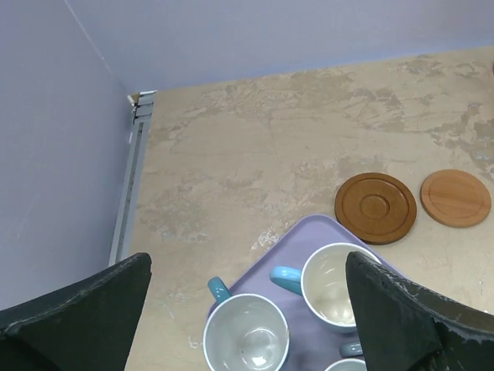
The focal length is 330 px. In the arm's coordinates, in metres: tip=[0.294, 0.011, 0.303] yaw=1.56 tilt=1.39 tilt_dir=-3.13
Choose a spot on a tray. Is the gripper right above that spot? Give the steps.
Tray: at (314, 345)
Where the gripper would land: (284, 336)
Error right in the picture ~ 0.028 m
Error up in the picture ~ 0.004 m
Picture right, in the arm's axes = (cos(yaw), sin(yaw)) = (cos(1.56), sin(1.56)) = (0.011, 1.000)
Picture up, in the arm's axes = (-sin(yaw), cos(yaw)) = (-1.000, 0.011)
Move = error right * picture right + error up * picture up = 0.028 * (0.011, 1.000) + 0.004 * (-1.000, 0.011) = (-0.004, 0.028) m
Target = tip + move = (0.294, 0.011) + (-0.004, 0.028) = (0.290, 0.039) m
Distance to move = sqrt((-0.004)**2 + 0.028**2) = 0.028 m
Lined up (within 0.02 m)? 0.028 >= 0.02, so no
